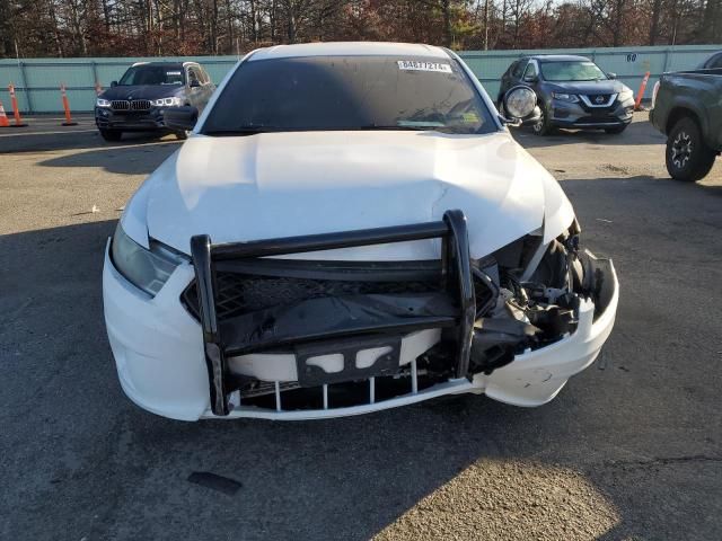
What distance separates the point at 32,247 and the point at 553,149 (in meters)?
9.06

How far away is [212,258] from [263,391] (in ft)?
1.86

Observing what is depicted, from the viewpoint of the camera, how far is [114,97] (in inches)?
482

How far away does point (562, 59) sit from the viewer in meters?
13.5

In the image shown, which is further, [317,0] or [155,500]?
[317,0]

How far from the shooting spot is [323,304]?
2098 millimetres

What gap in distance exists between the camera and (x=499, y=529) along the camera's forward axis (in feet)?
7.12

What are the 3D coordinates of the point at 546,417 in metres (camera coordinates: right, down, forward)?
(0.87, 0.69, 2.80)

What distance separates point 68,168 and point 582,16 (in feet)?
115

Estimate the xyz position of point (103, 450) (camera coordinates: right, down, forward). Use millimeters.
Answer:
(-1123, 784, 2607)

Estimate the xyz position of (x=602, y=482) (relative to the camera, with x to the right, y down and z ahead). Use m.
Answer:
(0.96, 0.85, 2.38)

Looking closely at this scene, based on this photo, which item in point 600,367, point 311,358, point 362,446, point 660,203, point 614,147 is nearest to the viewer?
point 311,358

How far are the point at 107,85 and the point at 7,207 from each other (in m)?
17.0

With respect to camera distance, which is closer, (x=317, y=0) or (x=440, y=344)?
(x=440, y=344)

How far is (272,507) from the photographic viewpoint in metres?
2.28

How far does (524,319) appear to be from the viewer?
2.25m

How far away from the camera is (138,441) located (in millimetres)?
2666

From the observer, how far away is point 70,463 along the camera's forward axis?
2525 millimetres

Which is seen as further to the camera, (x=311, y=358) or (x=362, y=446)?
(x=362, y=446)

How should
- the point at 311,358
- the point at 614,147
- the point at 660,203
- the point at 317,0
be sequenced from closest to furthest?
the point at 311,358 → the point at 660,203 → the point at 614,147 → the point at 317,0

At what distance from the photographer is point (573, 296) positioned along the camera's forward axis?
2.39 meters

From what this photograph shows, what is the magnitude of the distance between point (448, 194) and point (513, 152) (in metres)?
0.86

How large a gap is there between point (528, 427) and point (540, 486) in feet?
1.26
